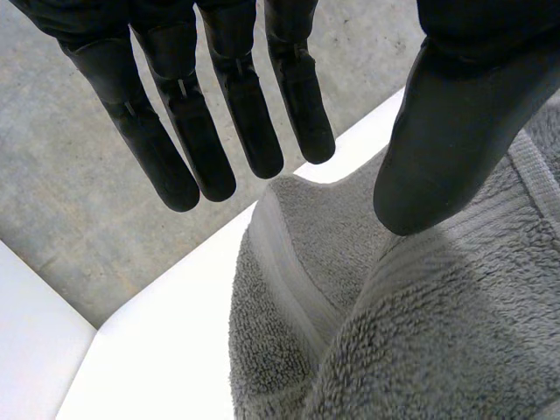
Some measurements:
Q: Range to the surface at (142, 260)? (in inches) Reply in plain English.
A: From the lens, the surface at (142, 260) is about 24.2 in away.
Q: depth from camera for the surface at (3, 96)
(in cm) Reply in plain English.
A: The distance between the lens and the surface at (3, 96) is 52.0 cm.
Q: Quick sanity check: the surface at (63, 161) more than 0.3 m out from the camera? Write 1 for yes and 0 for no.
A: 1
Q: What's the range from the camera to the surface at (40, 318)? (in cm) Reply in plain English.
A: The range from the camera to the surface at (40, 318) is 49.5 cm.
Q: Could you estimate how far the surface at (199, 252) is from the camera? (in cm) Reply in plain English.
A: The surface at (199, 252) appears at a camera distance of 59.0 cm.
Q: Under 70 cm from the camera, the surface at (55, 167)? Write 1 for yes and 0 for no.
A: 1
